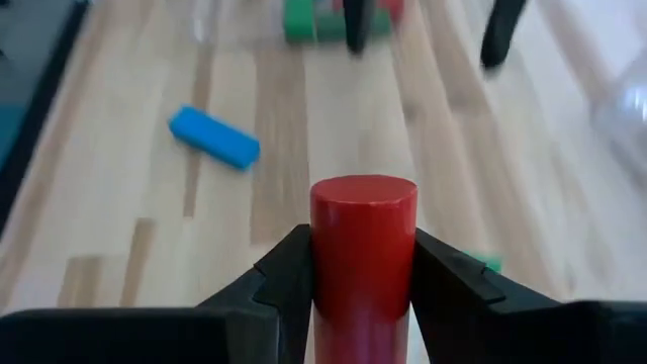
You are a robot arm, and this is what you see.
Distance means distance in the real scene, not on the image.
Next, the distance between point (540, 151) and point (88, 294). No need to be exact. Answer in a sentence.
The straight-line distance between point (540, 151) and point (88, 294) is 14 inches.

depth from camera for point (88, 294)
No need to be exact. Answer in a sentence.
Looking through the camera, point (88, 294) is about 9 inches away.

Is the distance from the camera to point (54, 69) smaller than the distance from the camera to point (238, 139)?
nope

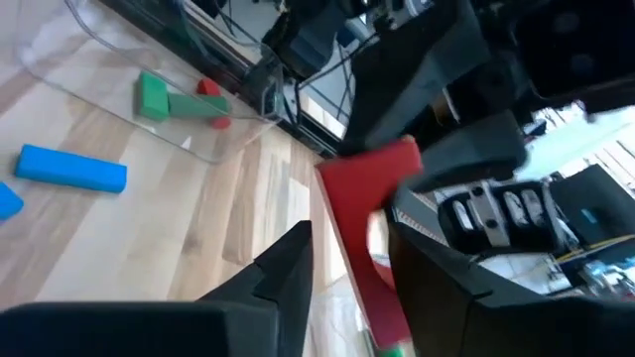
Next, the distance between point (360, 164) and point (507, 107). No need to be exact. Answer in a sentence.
The straight-line distance between point (360, 164) and point (507, 107) is 4 inches.

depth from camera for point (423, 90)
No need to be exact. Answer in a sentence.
Looking through the camera, point (423, 90) is about 5 inches away.

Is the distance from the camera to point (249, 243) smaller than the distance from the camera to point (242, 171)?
yep

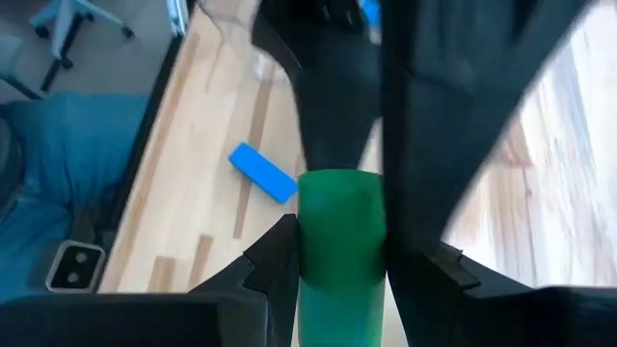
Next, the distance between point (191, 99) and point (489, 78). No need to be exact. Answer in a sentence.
The straight-line distance between point (191, 99) and point (489, 78) is 15 inches.

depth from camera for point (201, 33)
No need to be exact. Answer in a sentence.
Looking through the camera, point (201, 33) is about 16 inches away.

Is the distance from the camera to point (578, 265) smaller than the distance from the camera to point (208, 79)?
yep

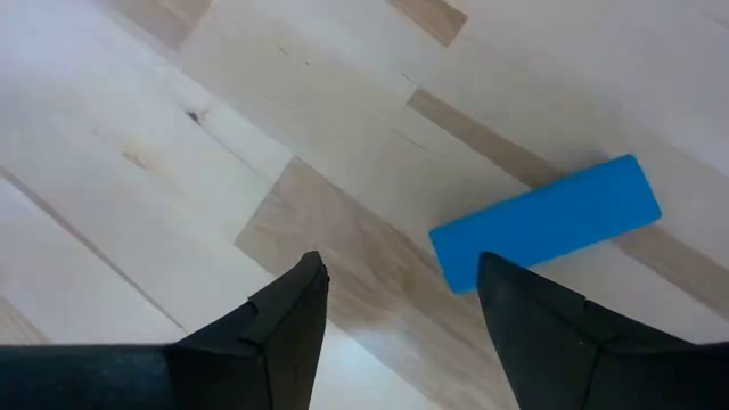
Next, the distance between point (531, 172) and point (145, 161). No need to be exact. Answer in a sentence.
The straight-line distance between point (531, 172) and point (145, 161) is 6 inches.

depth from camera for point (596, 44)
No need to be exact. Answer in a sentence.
Looking through the camera, point (596, 44) is about 6 inches away.

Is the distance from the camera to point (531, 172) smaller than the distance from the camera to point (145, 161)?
yep

